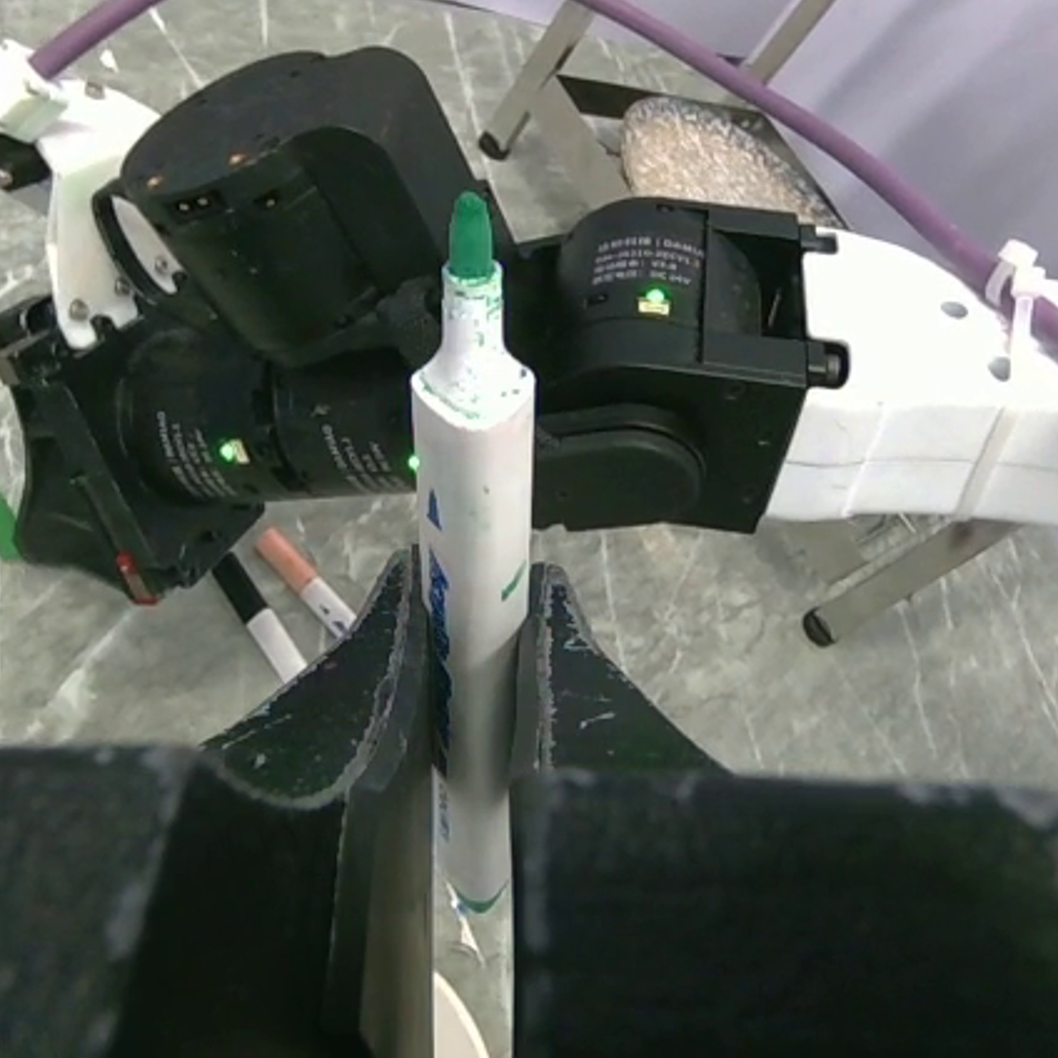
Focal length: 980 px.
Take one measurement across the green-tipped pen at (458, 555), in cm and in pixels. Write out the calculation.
Actual size ≈ 1.2 cm
Opposite edges: (419, 558), (529, 552)
Size in pixels = √((529 - 419)² + (558 - 552)²) = 110 px
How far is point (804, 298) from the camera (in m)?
0.236
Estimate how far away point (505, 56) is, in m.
0.753
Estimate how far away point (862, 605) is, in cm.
55.9
